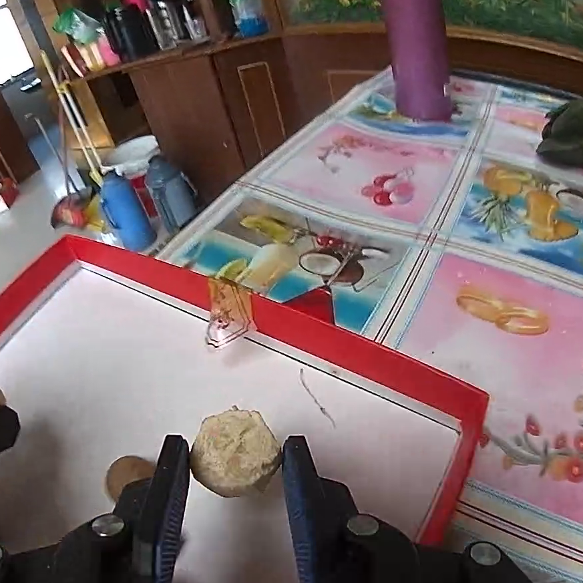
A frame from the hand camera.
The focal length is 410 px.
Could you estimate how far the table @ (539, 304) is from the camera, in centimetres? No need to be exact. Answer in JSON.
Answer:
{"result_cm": 18}
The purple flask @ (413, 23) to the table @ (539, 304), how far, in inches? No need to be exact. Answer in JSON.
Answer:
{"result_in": 12}
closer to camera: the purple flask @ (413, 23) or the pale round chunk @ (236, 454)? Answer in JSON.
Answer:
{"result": "pale round chunk"}
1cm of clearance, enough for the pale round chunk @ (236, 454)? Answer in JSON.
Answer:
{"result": false}
